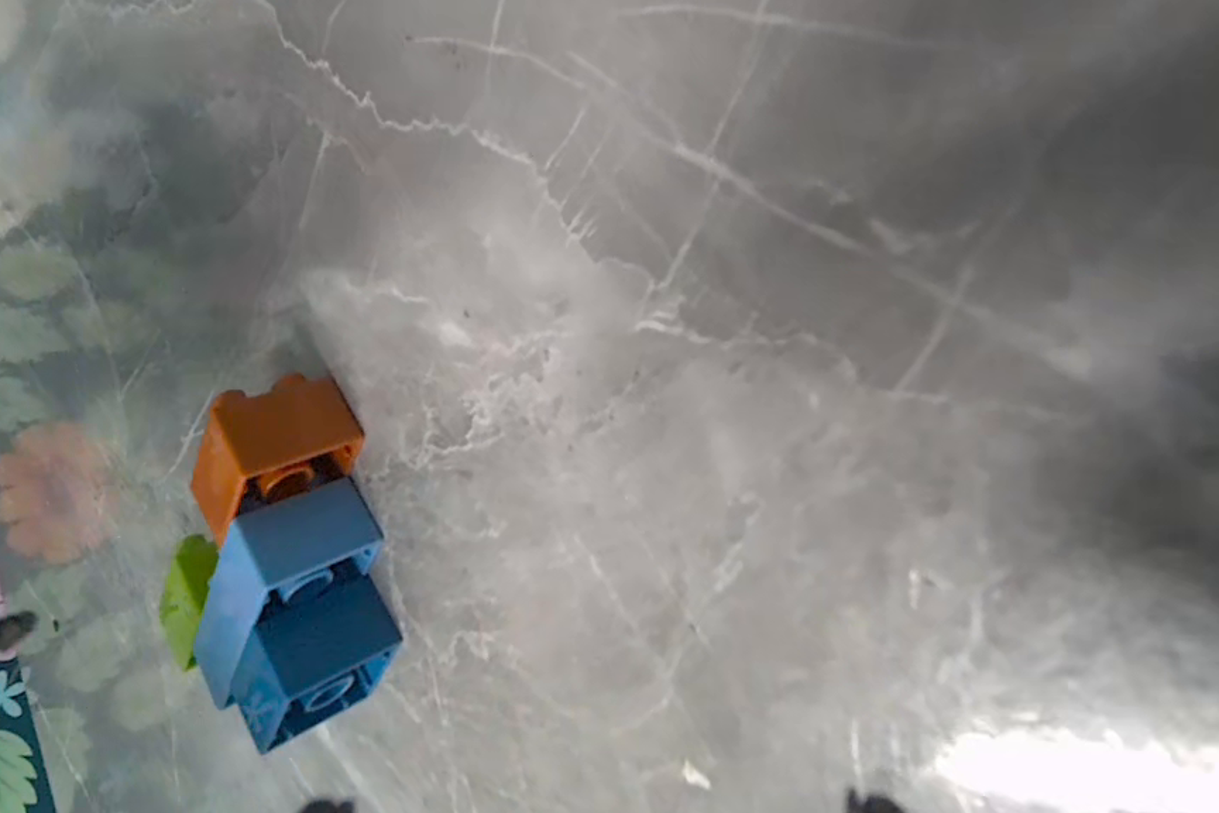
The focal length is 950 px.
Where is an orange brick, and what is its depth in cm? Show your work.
Location: (287, 442)
Edge pixels: (190, 486), (344, 400)
Size in the image = √((344 − 190)² + (486 − 400)²) = 176 px
Real size ≈ 4.5 cm
Distance = focal length × real size / size in the image = 950 × 4.5 / 176 = 24.3 cm
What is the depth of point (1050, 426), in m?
0.11
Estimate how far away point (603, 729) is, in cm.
18.4
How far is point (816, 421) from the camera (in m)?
0.14
